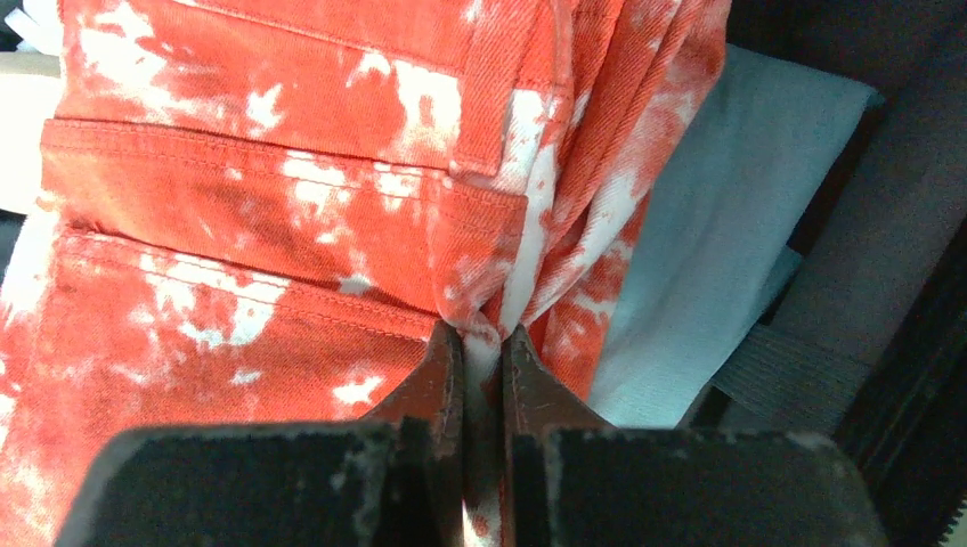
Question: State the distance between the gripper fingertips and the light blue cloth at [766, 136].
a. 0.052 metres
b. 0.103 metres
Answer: b.

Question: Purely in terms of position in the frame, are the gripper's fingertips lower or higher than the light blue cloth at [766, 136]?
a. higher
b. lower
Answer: b.

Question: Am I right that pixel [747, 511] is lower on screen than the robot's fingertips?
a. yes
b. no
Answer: a.

